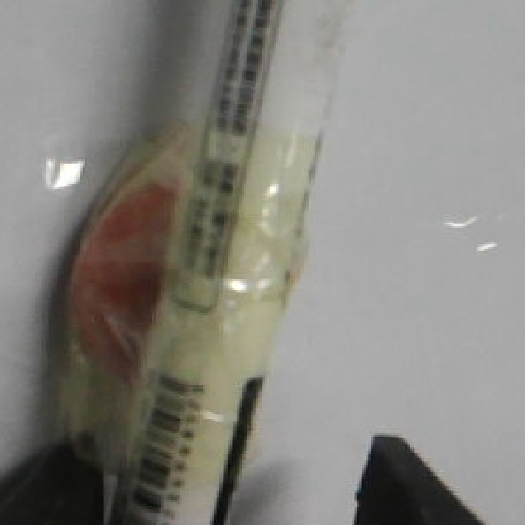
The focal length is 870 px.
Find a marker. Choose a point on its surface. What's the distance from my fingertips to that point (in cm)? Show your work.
Where the fingertips would meet: at (231, 495), depth: about 11.6 cm
Marker: at (243, 202), depth: about 9.8 cm
Forward = object depth - fingertip depth = 9.8 - 11.6 = -1.8 cm
Right of the fingertips: about 0.1 cm
Down from the fingertips: about -3.8 cm
Straight-line distance = sqrt(forward^2 + right^2 + down^2) = sqrt((-1.8)^2 + 0.1^2 + (-3.8)^2) = 4.2 cm
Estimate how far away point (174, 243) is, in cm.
10.2
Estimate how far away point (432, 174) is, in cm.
14.1
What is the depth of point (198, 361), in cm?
9.6
